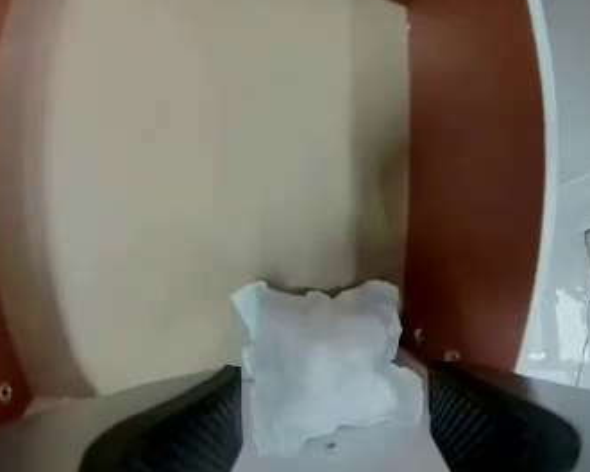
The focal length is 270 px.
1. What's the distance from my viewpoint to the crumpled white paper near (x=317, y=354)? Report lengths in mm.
approximately 110 millimeters
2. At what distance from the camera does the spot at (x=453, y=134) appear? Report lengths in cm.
approximately 13.1 centimeters
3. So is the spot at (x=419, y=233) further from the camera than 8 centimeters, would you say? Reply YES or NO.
YES
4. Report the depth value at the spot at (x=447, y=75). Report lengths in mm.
approximately 128 millimeters
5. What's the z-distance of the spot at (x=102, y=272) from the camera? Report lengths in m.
approximately 0.145 meters
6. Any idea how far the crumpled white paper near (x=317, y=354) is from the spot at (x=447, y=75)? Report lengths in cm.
approximately 16.6 centimeters
